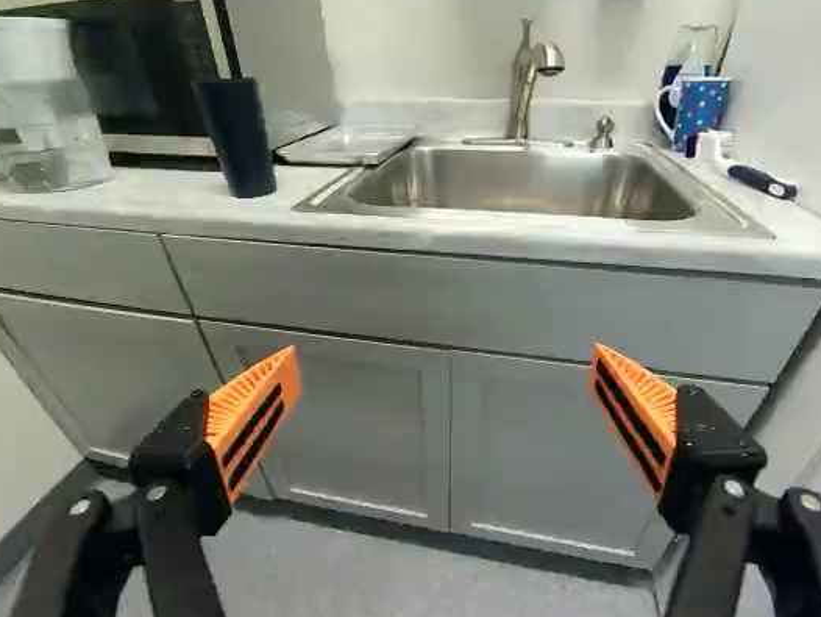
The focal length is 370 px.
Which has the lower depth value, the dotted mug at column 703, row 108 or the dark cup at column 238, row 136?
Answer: dark cup
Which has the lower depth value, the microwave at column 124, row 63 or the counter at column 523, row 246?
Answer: counter
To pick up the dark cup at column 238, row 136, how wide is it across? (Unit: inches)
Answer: 3.0
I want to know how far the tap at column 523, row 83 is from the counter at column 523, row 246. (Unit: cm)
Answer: 49.6
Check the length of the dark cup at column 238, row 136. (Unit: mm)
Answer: 168
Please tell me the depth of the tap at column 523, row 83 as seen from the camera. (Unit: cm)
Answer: 78.9
